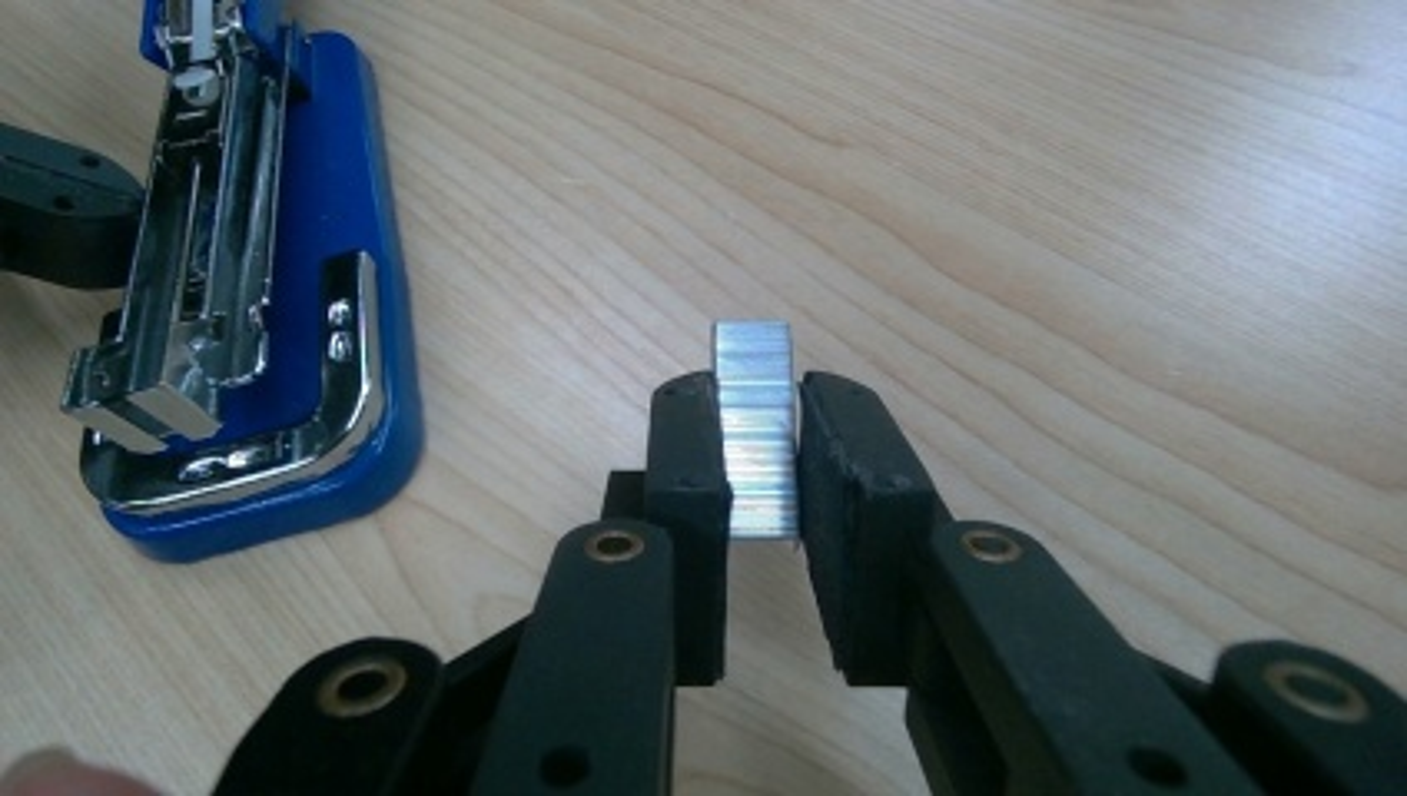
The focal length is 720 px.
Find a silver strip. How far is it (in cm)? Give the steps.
Position in the image: (748, 343)
Endpoints: (751, 324), (764, 539)
Size in pixels = √((764 - 751)² + (539 - 324)²) = 215 px
True size ≈ 3.0 cm
Distance from the camera = focal length × true size / size in pixels = 720 × 3.0 / 215 = 10.0 cm
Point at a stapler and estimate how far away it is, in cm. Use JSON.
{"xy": [240, 393], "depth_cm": 13.1}
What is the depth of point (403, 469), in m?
0.137
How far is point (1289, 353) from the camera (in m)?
0.141
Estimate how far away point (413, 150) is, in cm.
18.2
